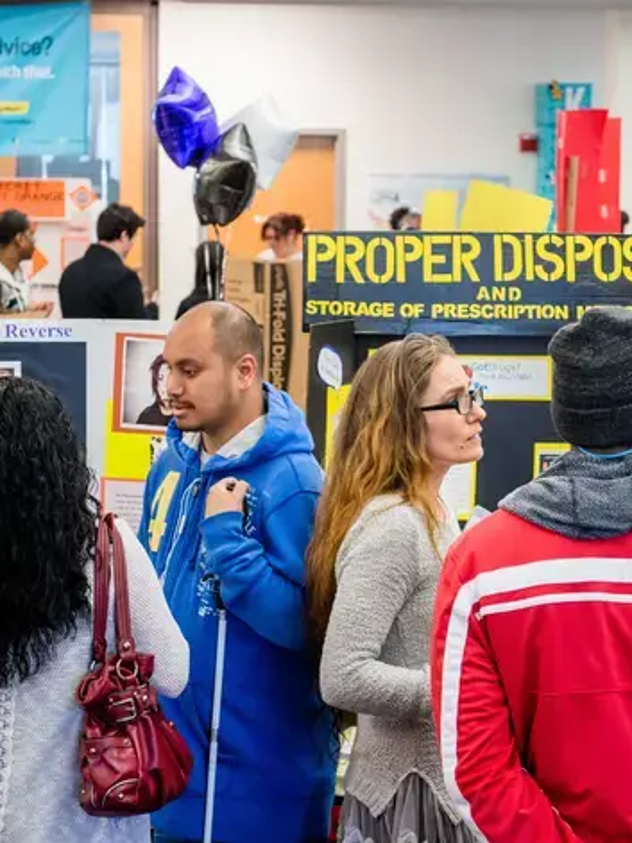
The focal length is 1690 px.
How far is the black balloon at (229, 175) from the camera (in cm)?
458.2
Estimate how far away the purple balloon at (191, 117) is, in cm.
468.0
